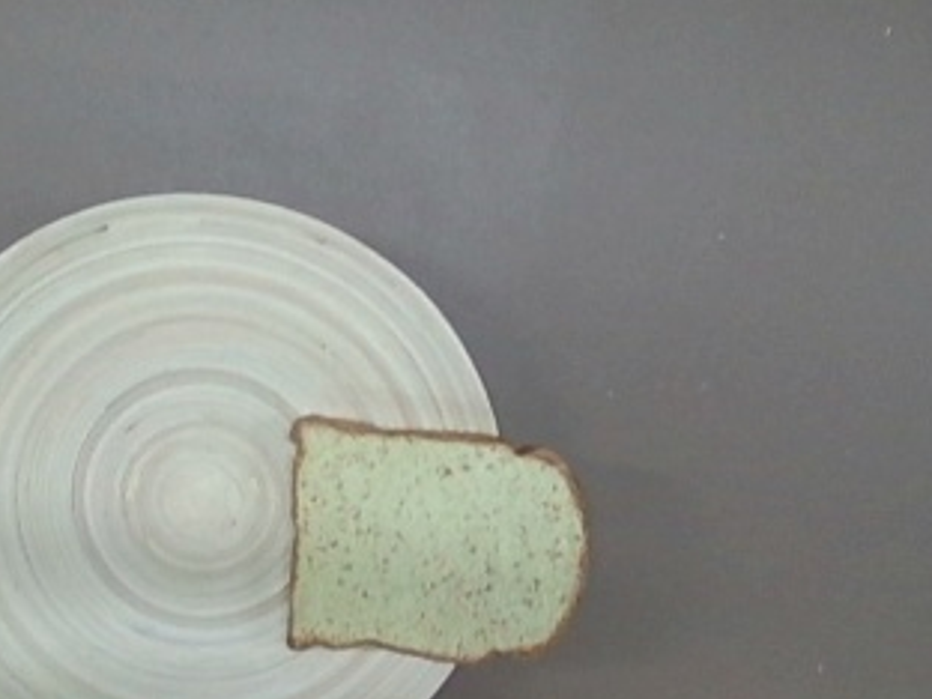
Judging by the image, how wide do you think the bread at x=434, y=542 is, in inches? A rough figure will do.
~5in
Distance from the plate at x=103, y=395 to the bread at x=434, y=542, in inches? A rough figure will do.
~7in
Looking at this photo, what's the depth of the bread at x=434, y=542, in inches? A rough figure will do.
~22in
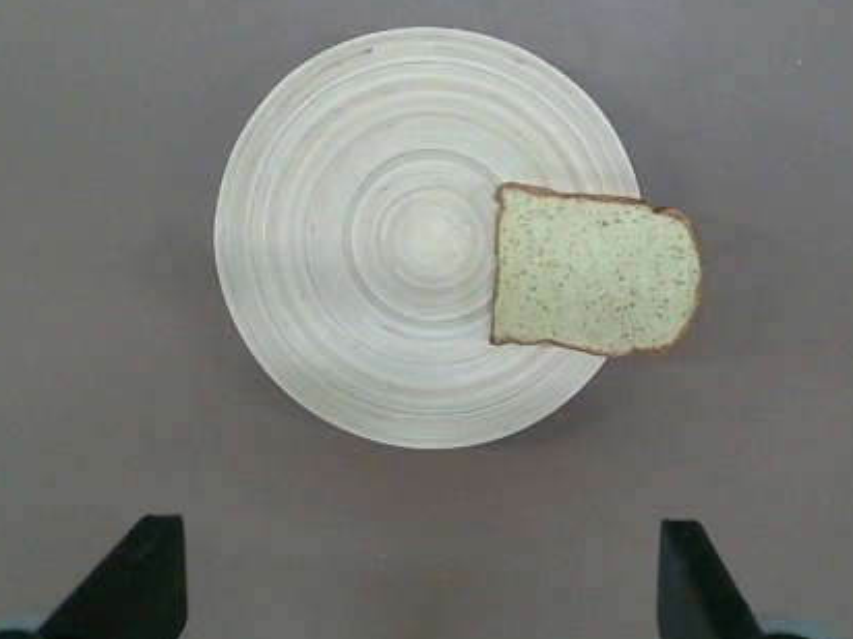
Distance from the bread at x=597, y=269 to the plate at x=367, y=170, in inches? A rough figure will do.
~7in
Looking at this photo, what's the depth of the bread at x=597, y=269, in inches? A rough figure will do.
~21in
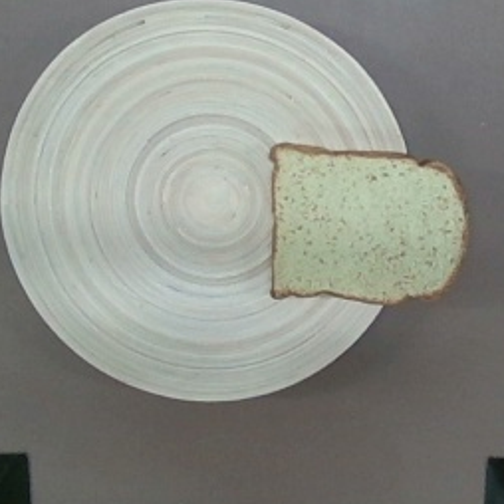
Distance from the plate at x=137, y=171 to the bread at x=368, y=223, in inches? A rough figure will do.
~7in
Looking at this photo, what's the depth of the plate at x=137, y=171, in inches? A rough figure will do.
~23in
